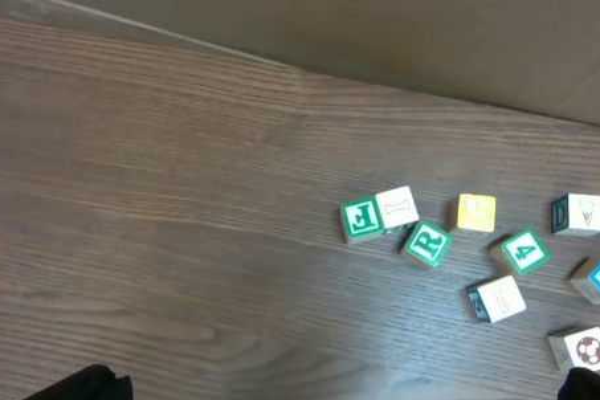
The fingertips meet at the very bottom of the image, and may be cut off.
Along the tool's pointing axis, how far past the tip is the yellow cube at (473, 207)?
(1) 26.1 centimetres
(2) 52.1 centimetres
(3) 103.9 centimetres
(1) 26.1 centimetres
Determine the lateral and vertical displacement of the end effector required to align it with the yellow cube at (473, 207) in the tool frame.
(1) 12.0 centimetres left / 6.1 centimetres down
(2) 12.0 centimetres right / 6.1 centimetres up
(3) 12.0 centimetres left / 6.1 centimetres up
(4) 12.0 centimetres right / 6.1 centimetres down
(4) 12.0 centimetres right / 6.1 centimetres down
